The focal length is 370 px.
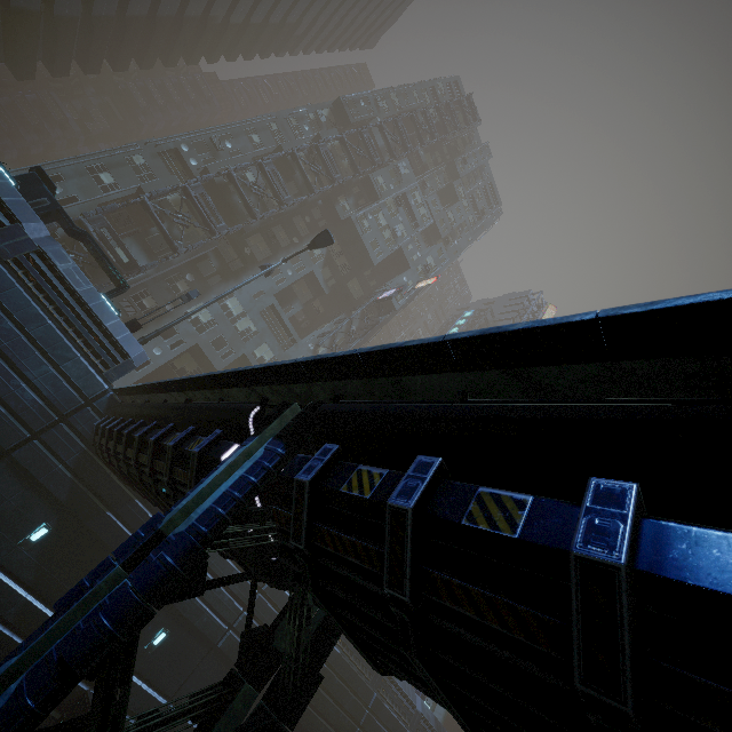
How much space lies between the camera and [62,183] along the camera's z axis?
83.8 ft

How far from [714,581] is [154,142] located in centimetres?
4261

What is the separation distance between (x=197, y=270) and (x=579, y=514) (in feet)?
113

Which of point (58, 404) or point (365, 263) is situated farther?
point (365, 263)

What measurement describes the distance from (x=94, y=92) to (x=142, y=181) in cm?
4342

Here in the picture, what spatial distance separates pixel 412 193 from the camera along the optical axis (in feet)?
160

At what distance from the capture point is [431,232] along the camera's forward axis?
183ft

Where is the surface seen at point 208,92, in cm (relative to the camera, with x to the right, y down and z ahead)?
(-2722, -4741, 6334)

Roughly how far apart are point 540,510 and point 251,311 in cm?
3492

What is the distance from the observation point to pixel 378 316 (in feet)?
150

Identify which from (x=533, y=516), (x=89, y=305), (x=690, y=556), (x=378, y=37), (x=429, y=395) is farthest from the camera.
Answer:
(x=378, y=37)

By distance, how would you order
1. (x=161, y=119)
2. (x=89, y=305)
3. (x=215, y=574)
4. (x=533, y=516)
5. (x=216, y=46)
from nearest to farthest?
(x=533, y=516)
(x=89, y=305)
(x=215, y=574)
(x=216, y=46)
(x=161, y=119)

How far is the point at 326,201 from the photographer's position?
4116 cm

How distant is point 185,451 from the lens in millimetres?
6816

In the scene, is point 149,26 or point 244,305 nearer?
point 244,305

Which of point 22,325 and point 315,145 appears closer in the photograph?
point 22,325

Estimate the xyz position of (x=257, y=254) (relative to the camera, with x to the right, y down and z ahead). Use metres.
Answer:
(-10.54, -10.87, 35.69)

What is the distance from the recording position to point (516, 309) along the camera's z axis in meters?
70.0

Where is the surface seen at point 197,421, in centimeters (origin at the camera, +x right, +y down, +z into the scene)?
(-353, 116, 766)

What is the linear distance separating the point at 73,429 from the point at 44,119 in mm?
57961

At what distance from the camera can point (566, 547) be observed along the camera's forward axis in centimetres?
209

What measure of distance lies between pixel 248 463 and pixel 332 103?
50.7m

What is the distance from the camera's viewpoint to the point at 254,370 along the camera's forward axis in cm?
630
